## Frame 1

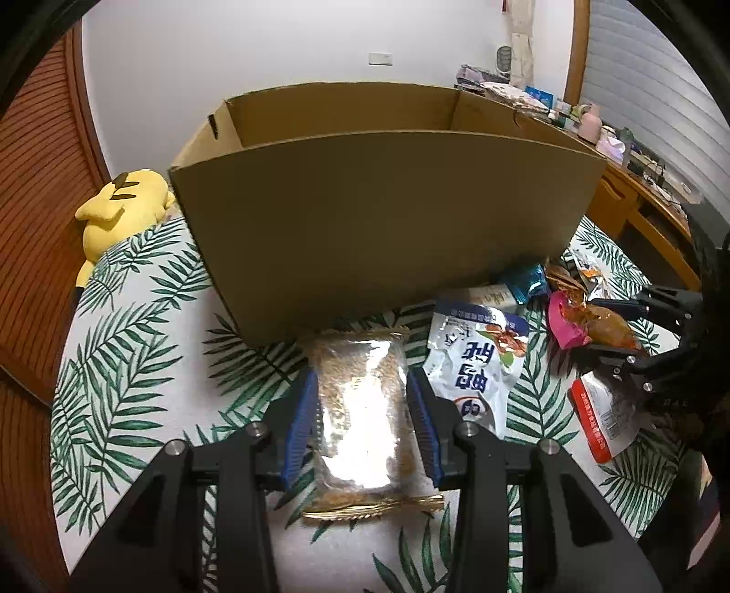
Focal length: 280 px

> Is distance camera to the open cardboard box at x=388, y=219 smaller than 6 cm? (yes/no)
no
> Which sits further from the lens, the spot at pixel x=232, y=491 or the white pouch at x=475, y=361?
the white pouch at x=475, y=361
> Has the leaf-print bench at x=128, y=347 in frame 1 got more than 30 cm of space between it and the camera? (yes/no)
no
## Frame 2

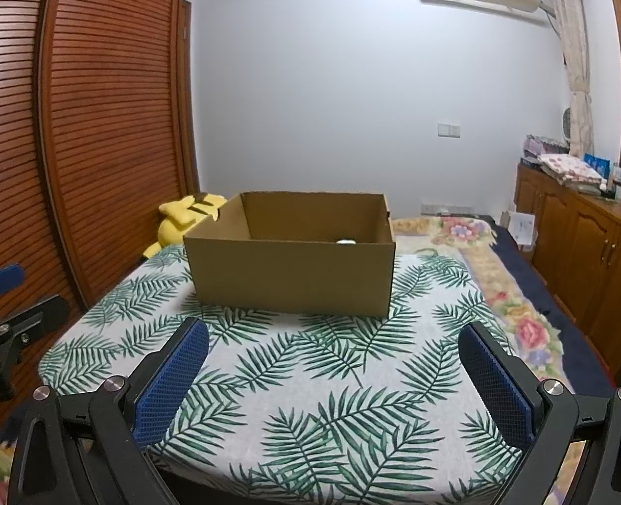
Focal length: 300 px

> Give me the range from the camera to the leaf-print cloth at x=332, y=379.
33.3 cm
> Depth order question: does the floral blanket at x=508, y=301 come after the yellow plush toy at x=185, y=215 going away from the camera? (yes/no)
no
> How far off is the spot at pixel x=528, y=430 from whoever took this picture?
5.4 cm
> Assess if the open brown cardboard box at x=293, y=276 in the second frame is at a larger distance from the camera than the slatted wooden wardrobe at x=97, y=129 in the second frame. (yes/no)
no
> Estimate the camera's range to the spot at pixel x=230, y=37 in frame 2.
181.6 cm
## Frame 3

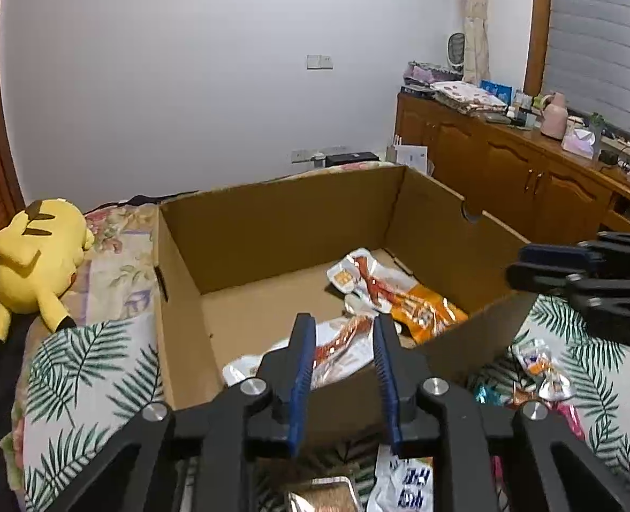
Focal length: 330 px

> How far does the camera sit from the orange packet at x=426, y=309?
33.7 cm
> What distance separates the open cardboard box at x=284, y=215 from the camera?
36.7 cm
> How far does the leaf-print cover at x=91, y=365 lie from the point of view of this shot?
28.0 cm
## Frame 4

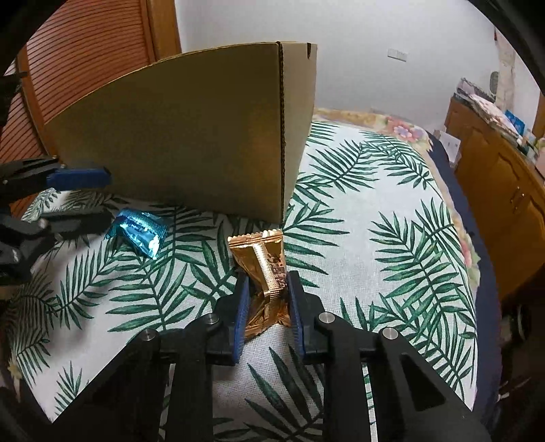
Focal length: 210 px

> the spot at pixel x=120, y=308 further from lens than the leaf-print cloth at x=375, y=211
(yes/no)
no
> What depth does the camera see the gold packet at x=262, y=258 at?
12.2 cm
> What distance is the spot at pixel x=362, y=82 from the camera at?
133.9 cm
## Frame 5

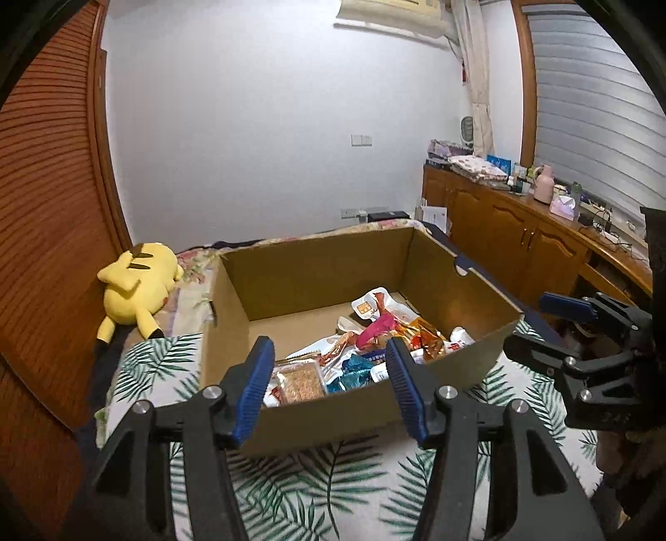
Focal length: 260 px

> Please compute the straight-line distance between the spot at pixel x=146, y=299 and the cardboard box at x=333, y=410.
80.1 cm
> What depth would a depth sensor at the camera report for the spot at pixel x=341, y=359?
31.6 cm
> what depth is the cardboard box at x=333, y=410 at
17.1 cm
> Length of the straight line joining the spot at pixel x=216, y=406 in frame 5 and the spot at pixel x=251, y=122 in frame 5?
189.7 cm
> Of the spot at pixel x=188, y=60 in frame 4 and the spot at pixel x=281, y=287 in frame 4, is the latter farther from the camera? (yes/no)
yes
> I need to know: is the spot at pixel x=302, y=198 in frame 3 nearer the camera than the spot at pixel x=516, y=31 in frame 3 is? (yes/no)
yes
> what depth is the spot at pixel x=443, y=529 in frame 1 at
10.2 cm
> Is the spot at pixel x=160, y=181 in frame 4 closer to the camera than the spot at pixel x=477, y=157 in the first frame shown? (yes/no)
no
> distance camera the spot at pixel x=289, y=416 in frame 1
8.3 cm
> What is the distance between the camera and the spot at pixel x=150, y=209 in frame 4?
17.9 cm
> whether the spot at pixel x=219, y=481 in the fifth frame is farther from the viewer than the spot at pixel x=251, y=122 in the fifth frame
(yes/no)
no
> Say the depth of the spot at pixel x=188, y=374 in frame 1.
15.4 cm
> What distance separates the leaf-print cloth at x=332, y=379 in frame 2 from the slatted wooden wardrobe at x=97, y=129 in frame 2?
101.6 cm
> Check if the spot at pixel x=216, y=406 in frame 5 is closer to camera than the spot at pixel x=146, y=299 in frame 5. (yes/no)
yes
